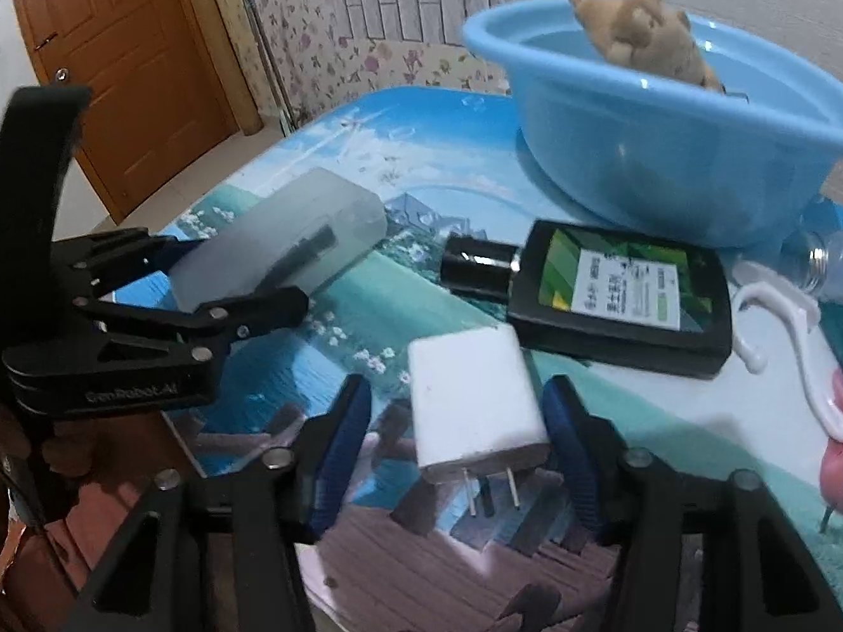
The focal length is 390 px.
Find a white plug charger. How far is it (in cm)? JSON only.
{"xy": [472, 405], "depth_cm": 11.0}
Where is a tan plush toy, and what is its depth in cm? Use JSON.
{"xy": [647, 31], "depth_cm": 13.0}
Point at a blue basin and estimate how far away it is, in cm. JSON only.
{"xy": [685, 170], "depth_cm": 12.9}
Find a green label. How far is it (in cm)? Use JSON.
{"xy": [615, 297], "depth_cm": 13.5}
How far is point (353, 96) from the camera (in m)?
1.210
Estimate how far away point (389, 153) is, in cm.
27.5
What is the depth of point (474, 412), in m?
0.108
